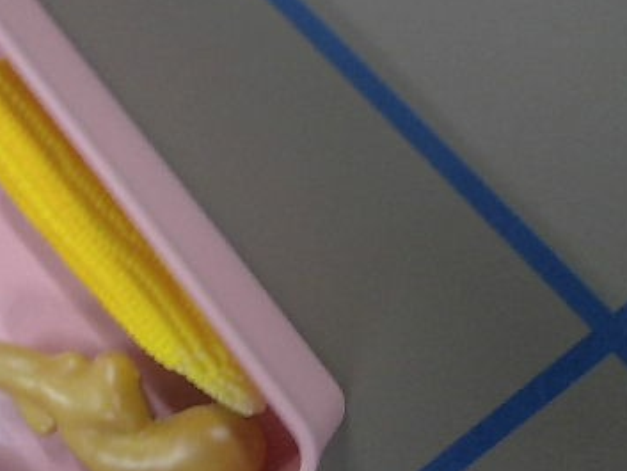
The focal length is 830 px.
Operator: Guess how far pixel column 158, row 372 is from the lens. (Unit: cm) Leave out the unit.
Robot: 34.6
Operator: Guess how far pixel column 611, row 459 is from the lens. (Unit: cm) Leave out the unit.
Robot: 30.7
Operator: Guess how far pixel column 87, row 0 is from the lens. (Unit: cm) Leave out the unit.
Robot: 37.0
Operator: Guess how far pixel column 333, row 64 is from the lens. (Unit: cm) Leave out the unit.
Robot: 33.9
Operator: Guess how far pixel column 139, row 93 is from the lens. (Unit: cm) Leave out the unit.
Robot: 36.1
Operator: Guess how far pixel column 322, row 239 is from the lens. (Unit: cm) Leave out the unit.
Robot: 33.7
